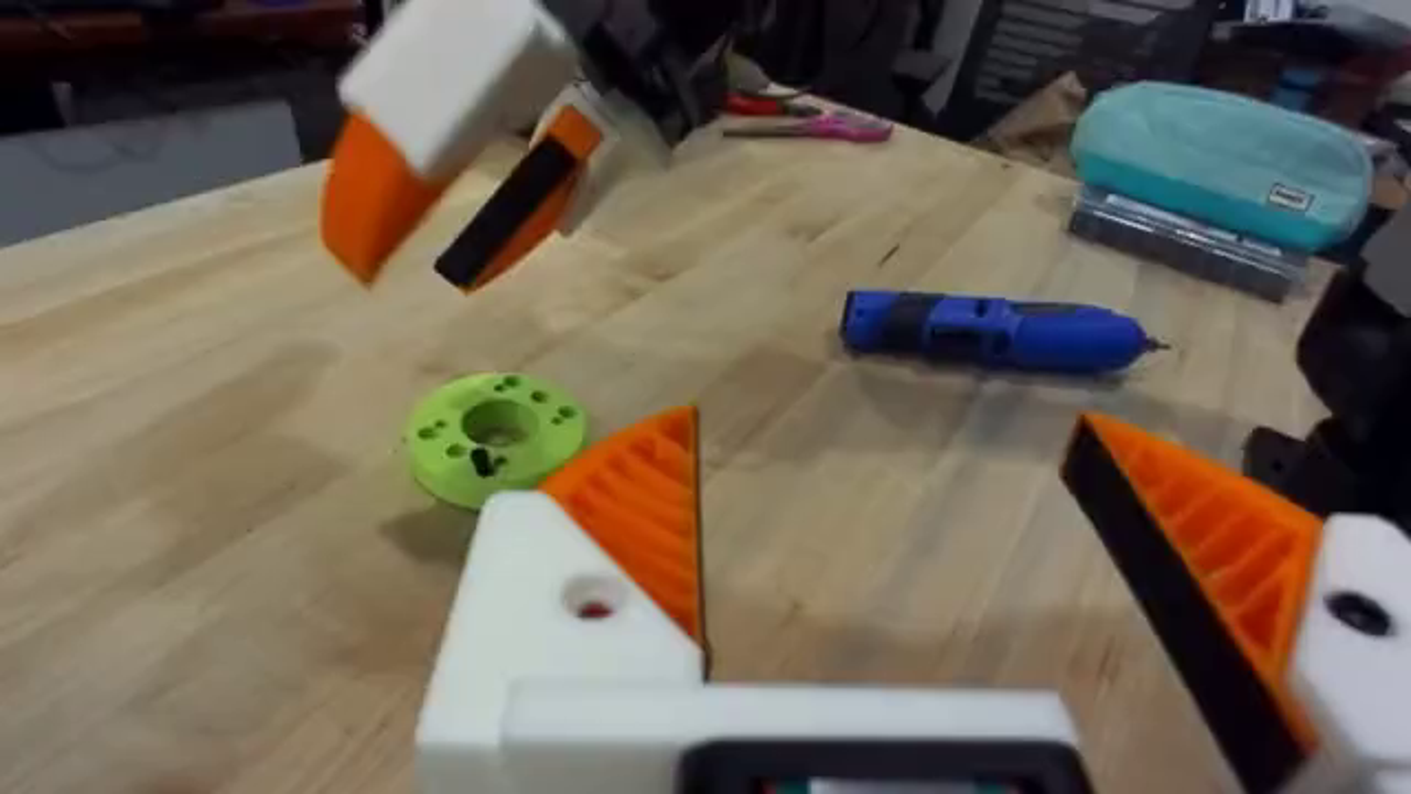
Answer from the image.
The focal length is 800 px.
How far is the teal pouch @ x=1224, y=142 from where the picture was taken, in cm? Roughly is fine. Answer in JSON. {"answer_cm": 70}
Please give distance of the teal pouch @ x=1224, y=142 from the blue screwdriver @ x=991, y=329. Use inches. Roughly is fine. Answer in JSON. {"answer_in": 15}
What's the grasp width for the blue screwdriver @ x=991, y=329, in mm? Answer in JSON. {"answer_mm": 48}
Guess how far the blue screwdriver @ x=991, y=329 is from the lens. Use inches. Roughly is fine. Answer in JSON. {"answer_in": 20}
